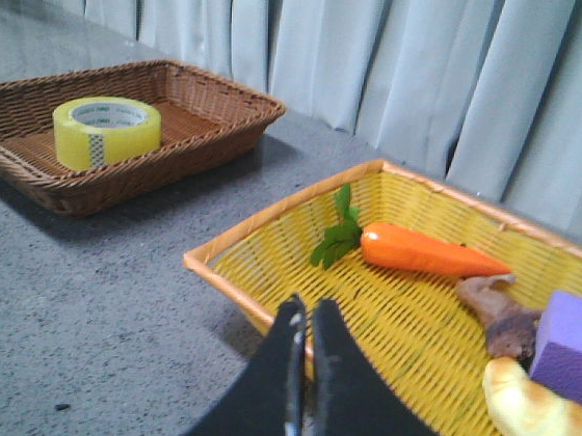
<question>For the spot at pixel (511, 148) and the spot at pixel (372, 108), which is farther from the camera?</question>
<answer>the spot at pixel (372, 108)</answer>
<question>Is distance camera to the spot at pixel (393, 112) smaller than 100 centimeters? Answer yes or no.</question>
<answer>yes</answer>
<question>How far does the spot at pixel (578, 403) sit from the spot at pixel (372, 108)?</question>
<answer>49.4 centimeters</answer>
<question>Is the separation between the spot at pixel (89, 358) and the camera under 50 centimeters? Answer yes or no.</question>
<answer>yes</answer>
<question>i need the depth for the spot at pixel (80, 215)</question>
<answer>49.6 centimeters</answer>
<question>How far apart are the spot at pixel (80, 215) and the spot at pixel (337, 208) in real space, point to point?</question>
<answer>24.6 centimeters</answer>
